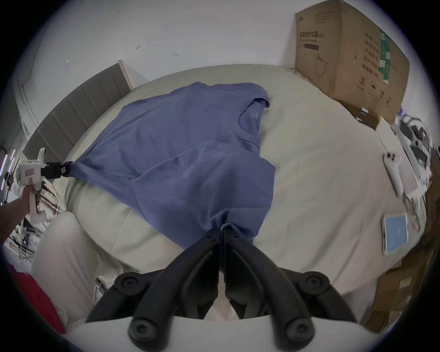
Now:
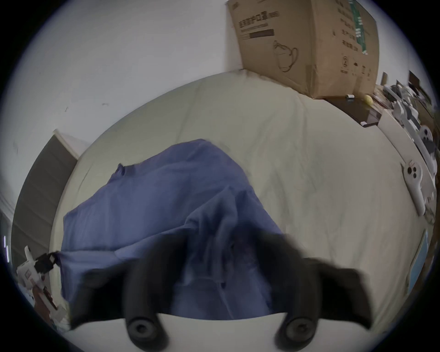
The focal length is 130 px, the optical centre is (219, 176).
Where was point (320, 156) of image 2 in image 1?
[309, 107]
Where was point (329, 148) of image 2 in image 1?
[316, 108]
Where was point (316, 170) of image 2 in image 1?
[303, 109]
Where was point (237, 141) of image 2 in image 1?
[271, 92]
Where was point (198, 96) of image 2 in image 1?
[256, 72]
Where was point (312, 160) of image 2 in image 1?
[303, 106]
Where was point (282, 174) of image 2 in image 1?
[285, 104]
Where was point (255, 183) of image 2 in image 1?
[272, 103]
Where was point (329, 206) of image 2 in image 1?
[304, 118]
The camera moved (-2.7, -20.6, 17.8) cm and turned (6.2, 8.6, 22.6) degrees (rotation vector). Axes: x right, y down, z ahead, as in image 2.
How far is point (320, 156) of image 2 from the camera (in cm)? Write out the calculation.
Same point in image 1: (309, 107)
Lens distortion: too large to triangulate
Estimated depth ≈ 15.2 cm
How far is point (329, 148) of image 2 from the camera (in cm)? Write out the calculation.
Same point in image 1: (316, 108)
Lens distortion: too large to triangulate
Estimated depth ≈ 15.5 cm
